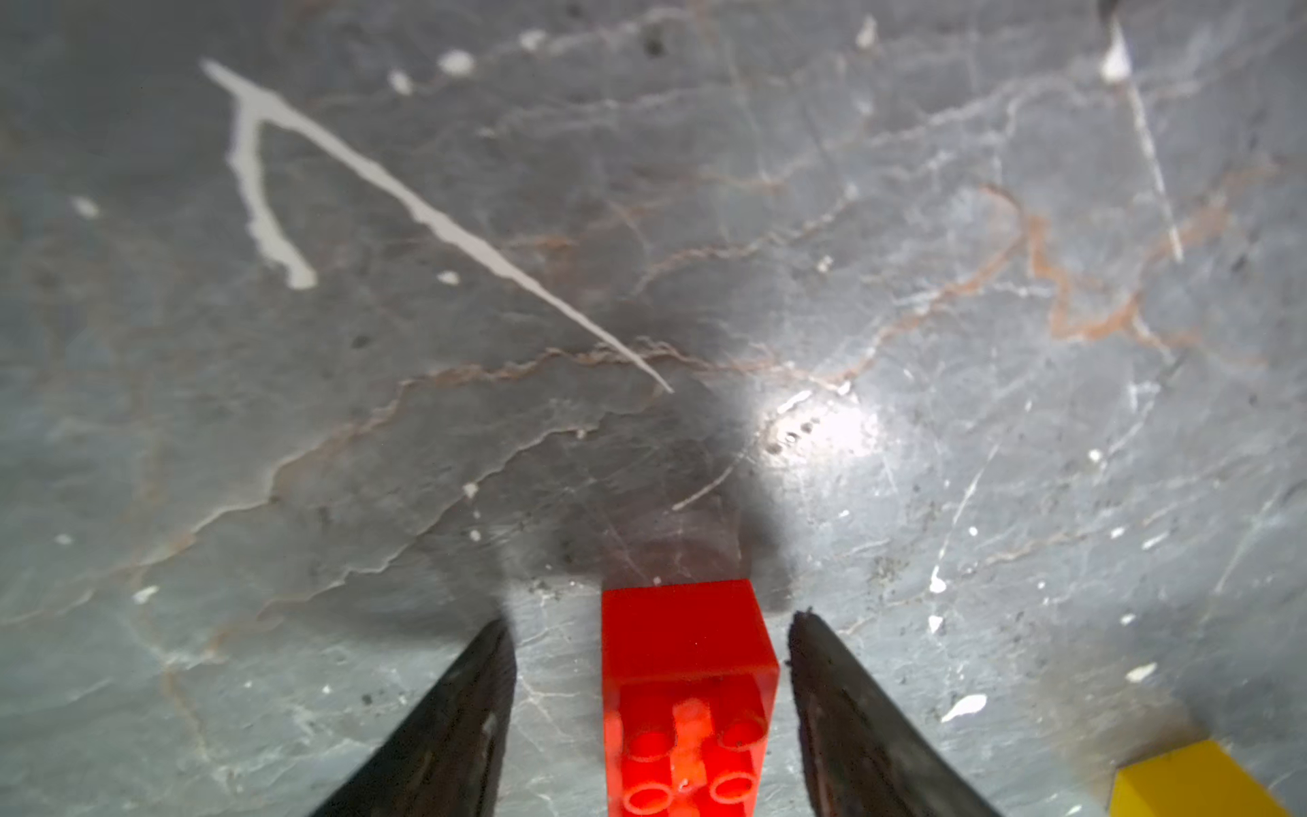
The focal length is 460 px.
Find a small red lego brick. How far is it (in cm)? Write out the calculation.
Pixel: (691, 670)
Endpoints: (603, 698), (774, 698)
Apparent span = 774 - 603 = 171 px
Actual span ~ 3.1 cm
Distance = focal length * actual span / apparent span = 460 * 3.1 / 171 = 8.3 cm
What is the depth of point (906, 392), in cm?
8.2
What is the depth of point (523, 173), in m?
0.061
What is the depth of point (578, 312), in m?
0.070
